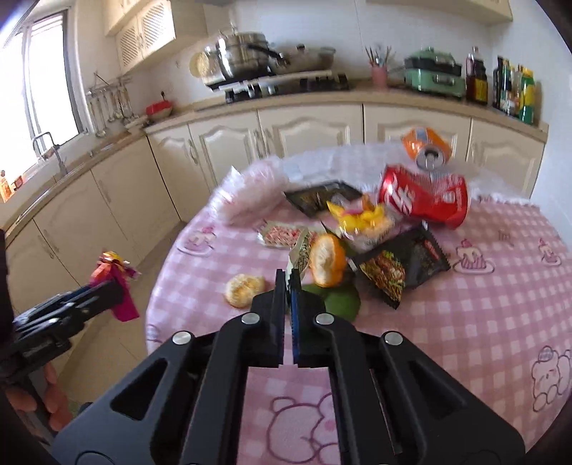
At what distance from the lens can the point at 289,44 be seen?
1013 millimetres

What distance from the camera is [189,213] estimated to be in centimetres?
140.7

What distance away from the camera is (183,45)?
1.12m

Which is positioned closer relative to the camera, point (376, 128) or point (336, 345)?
point (336, 345)

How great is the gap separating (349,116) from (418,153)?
479 mm

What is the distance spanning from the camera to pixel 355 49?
0.91 m

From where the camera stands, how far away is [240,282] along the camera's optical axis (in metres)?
0.18

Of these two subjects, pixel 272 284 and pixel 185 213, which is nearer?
pixel 272 284

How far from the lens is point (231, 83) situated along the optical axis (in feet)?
3.11

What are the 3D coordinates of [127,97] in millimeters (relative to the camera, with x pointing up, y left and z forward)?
(1046, 1357, 1283)

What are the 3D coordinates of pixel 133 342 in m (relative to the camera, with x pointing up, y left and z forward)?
(-0.636, 0.801, 0.805)

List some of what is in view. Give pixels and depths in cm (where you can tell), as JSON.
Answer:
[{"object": "orange peel", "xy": [327, 259], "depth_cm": 15.2}, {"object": "dark snack bag", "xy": [400, 263], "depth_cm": 16.3}, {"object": "pink checked cloth", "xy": [447, 322], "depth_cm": 12.6}, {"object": "yellow wrapper", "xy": [361, 218], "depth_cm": 18.5}, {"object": "red-checked snack wrapper", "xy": [278, 235], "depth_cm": 23.7}, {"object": "clear plastic bag", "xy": [247, 195]}]

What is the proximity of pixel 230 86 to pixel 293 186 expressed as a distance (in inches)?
37.21

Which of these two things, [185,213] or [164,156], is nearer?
[164,156]

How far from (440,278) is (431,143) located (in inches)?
8.95

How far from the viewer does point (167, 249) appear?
139.1 cm

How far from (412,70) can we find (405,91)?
0.10 meters

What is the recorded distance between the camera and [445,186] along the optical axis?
0.20m
